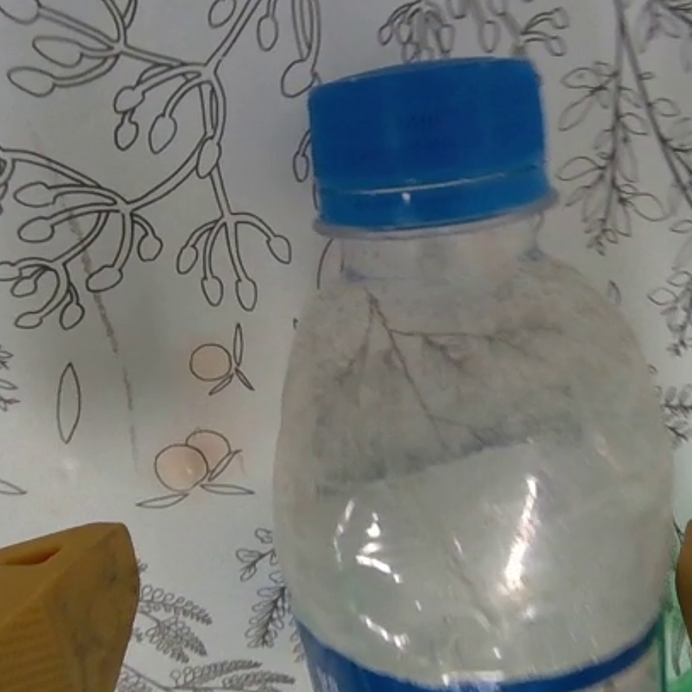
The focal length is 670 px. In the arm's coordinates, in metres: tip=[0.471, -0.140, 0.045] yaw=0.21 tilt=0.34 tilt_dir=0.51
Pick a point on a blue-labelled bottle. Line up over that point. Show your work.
Blue-labelled bottle: pixel (474, 455)
Where the gripper would land: (406, 551)
Error right in the picture ≈ 0.006 m
Error up in the picture ≈ 0.019 m
Picture right, in the arm's axes = (cos(yaw), sin(yaw)) = (cos(0.21), sin(0.21)) = (0.978, 0.208)
Picture up, in the arm's axes = (-sin(yaw), cos(yaw)) = (-0.208, 0.978)
Move = error right × picture right + error up × picture up = 0.006 × (0.978, 0.208) + 0.019 × (-0.208, 0.978) = (0.002, 0.020) m
New position = tip + move = (0.471, -0.140) + (0.002, 0.020) = (0.473, -0.120) m
Length of the move = √(0.002² + 0.020²) = 0.02010 m
Already lined up (within 0.02 m)? 0.02010 ≥ 0.02, so no
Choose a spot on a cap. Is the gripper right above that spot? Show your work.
Cap: pixel (432, 144)
Where the gripper would land: (406, 551)
Error right in the picture ≈ 0.005 m
Error up in the picture ≈ 0.055 m
Picture right, in the arm's axes = (cos(yaw), sin(yaw)) = (cos(0.21), sin(0.21)) = (0.978, 0.208)
Picture up, in the arm's axes = (-sin(yaw), cos(yaw)) = (-0.208, 0.978)
Move = error right × picture right + error up × picture up = 0.005 × (0.978, 0.208) + 0.055 × (-0.208, 0.978) = (-0.007, 0.055) m
New position = tip + move = (0.471, -0.140) + (-0.007, 0.055) = (0.464, -0.085) m
Length of the move = √((-0.007)² + 0.055²) = 0.055 m
Lined up (within 0.02 m)? 0.055 ≥ 0.02, so no
